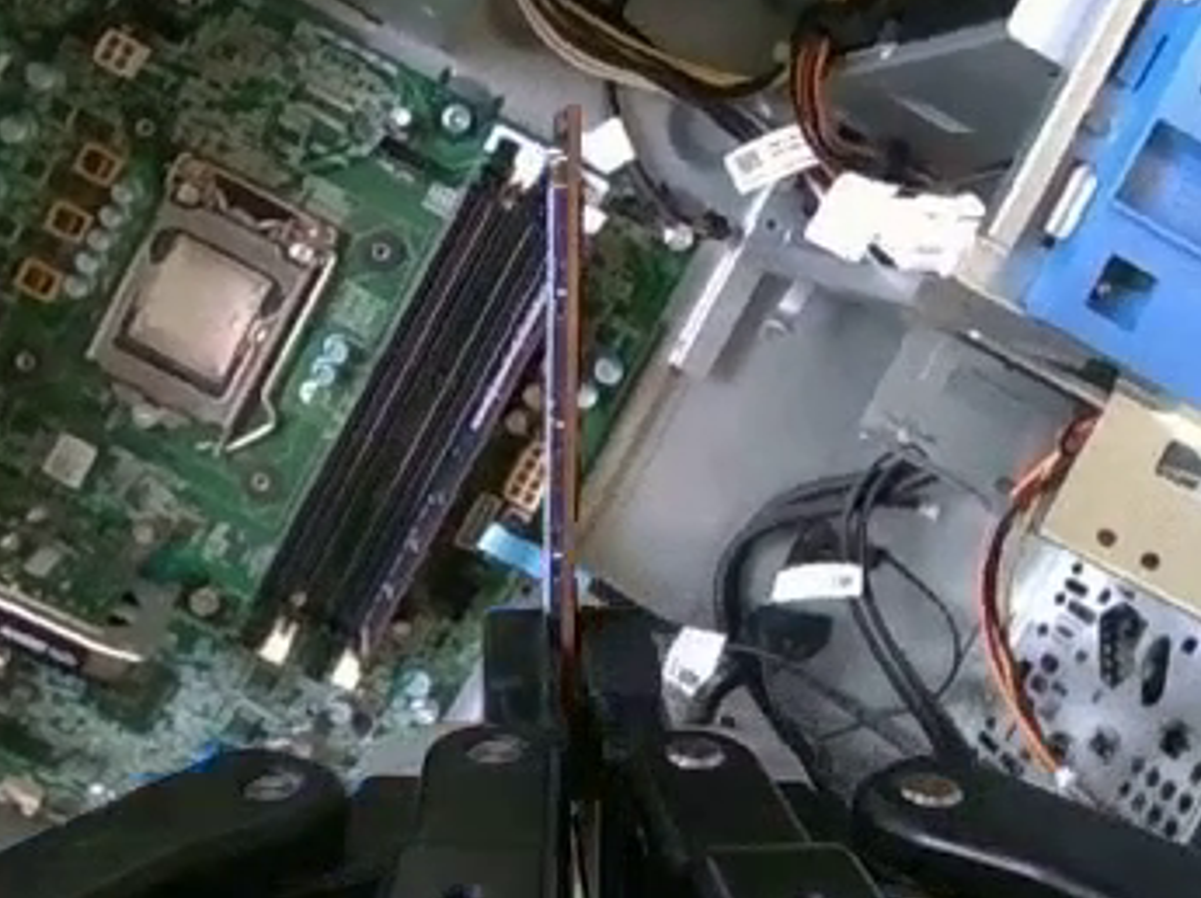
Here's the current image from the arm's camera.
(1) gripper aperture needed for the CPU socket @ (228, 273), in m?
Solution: The span of the CPU socket @ (228, 273) from edge to edge is 0.050 meters.
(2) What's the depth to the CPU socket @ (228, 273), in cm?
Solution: Relative to the camera, the CPU socket @ (228, 273) sits at a depth of 38.8 centimeters.
